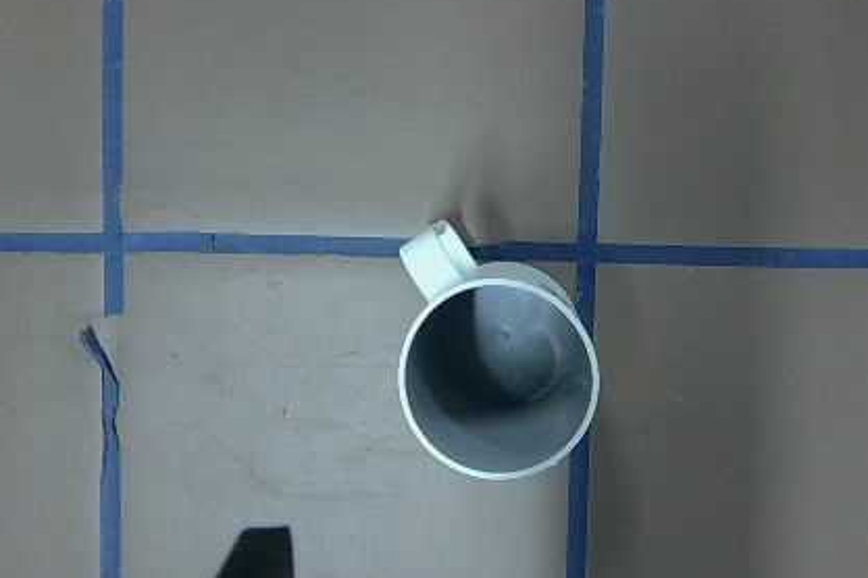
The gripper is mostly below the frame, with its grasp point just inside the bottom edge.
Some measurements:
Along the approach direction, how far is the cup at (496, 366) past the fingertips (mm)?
~325 millimeters
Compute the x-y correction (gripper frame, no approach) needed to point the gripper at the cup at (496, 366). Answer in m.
0.017 meters left, 0.060 meters down
